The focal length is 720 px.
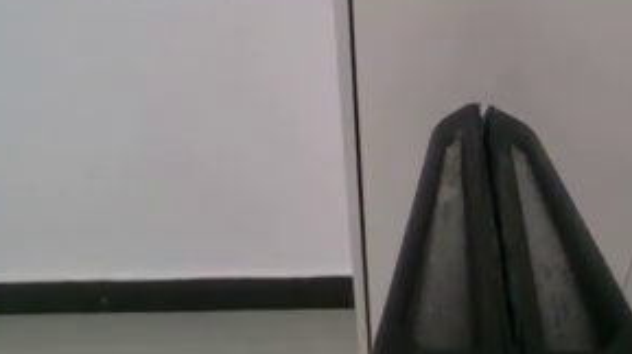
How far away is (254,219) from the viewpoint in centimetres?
90.1

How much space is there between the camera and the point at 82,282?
3.243 feet

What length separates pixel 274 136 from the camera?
2.663 ft

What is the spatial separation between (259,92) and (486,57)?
38.0cm

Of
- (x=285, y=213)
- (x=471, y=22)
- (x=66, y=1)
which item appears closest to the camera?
(x=471, y=22)

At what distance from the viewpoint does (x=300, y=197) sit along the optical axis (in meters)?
0.874

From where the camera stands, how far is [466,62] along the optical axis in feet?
1.407

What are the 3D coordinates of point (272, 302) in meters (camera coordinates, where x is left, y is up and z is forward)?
(0.056, -0.169, 0.993)

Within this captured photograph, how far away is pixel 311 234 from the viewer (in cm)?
91.5

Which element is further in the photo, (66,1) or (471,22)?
(66,1)

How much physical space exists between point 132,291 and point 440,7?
2.324ft

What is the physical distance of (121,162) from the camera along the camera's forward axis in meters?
0.852

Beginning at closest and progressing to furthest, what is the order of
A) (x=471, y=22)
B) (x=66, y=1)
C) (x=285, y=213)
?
(x=471, y=22), (x=66, y=1), (x=285, y=213)

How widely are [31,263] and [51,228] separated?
0.249 ft

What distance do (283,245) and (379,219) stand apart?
42.3cm

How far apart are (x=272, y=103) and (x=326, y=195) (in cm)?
14.6

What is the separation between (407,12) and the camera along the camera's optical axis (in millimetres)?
407

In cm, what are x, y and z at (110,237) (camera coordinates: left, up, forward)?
(24.9, -7.3, 93.5)

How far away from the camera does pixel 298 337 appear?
0.973 meters

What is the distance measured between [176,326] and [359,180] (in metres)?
0.585

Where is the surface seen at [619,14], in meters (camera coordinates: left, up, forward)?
(-0.179, 0.097, 0.402)

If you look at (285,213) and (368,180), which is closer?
(368,180)

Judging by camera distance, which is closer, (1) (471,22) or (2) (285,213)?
(1) (471,22)
